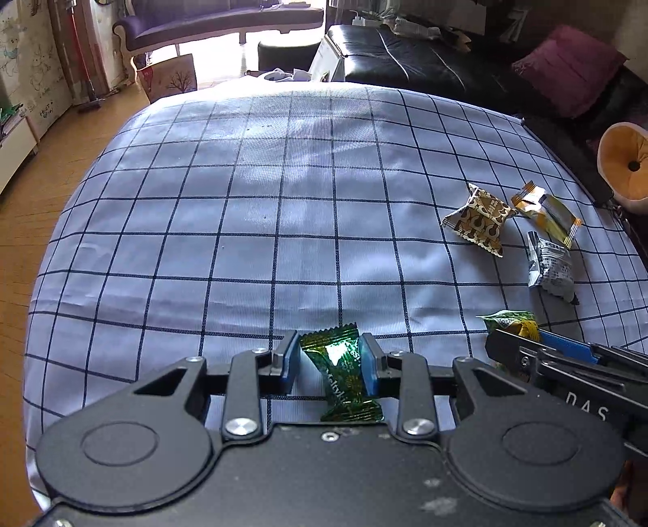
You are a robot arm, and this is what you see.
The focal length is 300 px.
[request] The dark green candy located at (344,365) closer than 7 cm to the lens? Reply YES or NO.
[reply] NO
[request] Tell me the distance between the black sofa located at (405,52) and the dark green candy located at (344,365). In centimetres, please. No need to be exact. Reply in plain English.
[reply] The estimated distance from the dark green candy located at (344,365) to the black sofa located at (405,52) is 153 cm.
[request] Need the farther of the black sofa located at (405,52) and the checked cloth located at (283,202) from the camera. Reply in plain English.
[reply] In this photo, of the black sofa located at (405,52) and the checked cloth located at (283,202), the more distant one is the black sofa.
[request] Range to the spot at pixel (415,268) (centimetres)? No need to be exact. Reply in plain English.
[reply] The picture puts the spot at pixel (415,268) at a depth of 20 cm.
